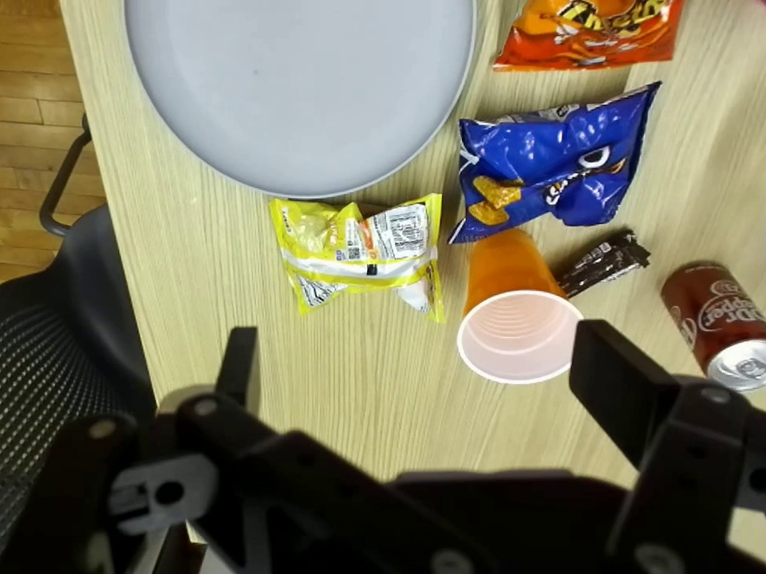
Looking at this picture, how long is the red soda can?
around 4.5 inches
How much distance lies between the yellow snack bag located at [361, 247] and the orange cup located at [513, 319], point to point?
around 5.6 inches
